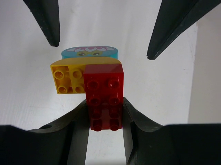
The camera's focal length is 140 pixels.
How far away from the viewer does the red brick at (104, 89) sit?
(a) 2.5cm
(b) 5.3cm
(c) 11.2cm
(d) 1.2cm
c
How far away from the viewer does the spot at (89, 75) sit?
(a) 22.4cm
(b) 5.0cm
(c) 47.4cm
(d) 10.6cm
d
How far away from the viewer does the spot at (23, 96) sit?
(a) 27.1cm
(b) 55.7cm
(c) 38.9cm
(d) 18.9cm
a
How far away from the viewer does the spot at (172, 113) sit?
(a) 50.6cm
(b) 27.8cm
a
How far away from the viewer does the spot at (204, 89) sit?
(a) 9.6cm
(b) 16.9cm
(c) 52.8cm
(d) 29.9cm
c
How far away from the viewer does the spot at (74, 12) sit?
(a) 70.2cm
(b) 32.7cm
b
